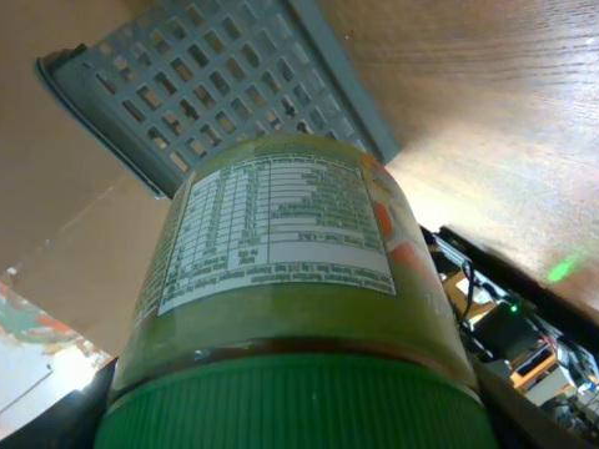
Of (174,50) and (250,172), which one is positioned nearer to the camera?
(250,172)

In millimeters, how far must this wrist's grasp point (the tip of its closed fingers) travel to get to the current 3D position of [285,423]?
45

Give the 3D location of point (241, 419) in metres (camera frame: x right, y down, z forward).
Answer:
(-0.007, 0.025, 0.051)

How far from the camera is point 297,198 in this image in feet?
0.27

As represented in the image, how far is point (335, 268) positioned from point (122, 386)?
0.130 feet

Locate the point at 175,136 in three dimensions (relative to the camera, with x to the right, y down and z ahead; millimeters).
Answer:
(-142, -100, 457)

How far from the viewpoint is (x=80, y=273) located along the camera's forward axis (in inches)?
33.77

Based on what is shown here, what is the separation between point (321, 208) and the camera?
81 millimetres

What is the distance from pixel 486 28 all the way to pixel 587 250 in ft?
0.70

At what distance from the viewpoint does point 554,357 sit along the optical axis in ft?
1.68

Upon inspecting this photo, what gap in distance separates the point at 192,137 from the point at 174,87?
58 millimetres

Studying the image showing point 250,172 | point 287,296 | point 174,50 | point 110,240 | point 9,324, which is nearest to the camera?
point 287,296

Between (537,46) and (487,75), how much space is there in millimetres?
59

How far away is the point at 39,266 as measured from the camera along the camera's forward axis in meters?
0.83

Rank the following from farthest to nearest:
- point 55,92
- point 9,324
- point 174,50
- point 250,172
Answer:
point 9,324, point 174,50, point 55,92, point 250,172

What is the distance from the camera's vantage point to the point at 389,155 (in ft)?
1.92

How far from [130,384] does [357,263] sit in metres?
0.04

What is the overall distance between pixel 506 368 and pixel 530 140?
30.9cm

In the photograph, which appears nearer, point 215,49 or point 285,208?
point 285,208

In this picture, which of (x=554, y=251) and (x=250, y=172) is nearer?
(x=250, y=172)

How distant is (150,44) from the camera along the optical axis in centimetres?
42.0

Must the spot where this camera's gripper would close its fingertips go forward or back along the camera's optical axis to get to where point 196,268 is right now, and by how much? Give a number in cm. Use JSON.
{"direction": "back", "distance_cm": 2.2}

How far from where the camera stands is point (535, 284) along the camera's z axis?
1.670 ft

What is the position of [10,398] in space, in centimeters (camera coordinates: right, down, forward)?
(-174.2, 104.9, 238.1)

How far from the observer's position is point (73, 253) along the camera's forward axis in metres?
0.83

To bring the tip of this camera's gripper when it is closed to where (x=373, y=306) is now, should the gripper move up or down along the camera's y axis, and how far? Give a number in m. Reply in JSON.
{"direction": "up", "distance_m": 0.021}

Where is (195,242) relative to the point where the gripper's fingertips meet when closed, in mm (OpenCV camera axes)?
(-18, -31, -16)
